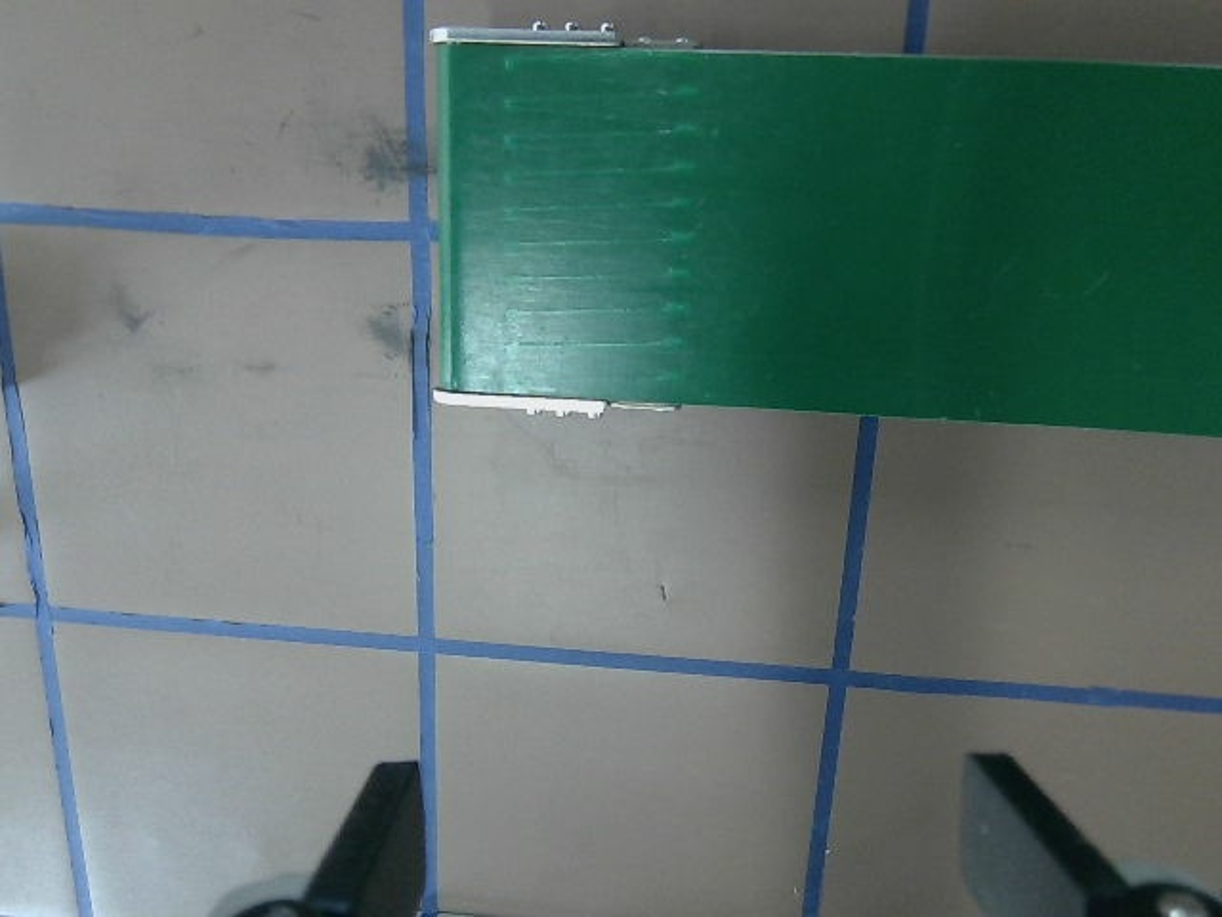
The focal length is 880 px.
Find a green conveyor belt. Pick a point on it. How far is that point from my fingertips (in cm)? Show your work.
Where the fingertips would meet: at (684, 778), depth ≈ 16.0 cm
Green conveyor belt: at (898, 237), depth ≈ 38.2 cm
Forward = object depth - fingertip depth = 38.2 - 16.0 = 22.2 cm
Right of the fingertips ≈ 10.9 cm
Down from the fingertips ≈ -15.3 cm
Total distance = √(forward² + right² + down²) = √(22.2² + 10.9² + (-15.3)²) = 29.1 cm
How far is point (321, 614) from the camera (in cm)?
52.6
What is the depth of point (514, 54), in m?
0.373
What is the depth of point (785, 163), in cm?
37.7
